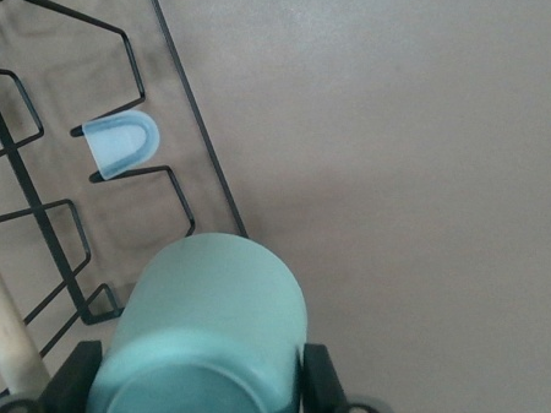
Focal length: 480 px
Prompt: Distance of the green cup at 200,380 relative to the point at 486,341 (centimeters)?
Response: 28.3 centimeters

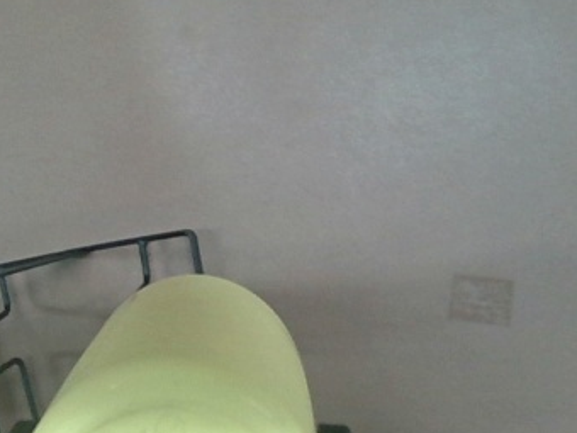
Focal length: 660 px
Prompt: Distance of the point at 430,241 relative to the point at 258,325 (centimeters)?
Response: 17.4 centimeters

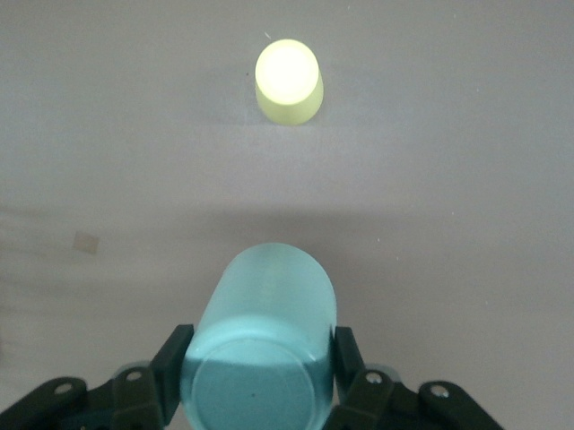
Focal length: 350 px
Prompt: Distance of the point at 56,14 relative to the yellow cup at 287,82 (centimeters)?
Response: 28.5 centimeters

